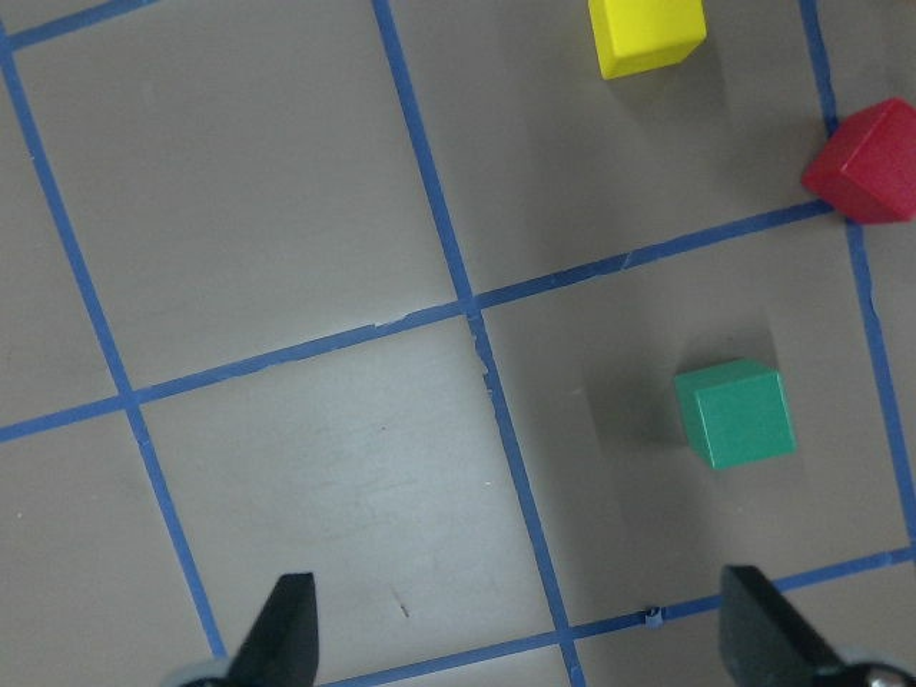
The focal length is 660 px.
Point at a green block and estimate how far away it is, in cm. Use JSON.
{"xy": [737, 415], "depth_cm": 37.9}
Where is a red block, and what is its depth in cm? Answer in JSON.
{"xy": [863, 163], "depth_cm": 35.6}
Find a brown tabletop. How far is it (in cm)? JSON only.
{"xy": [271, 213], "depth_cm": 42.3}
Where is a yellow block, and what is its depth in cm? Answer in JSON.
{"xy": [650, 35], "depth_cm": 35.0}
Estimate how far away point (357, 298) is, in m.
0.428
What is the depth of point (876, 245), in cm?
40.8
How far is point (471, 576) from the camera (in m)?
0.452
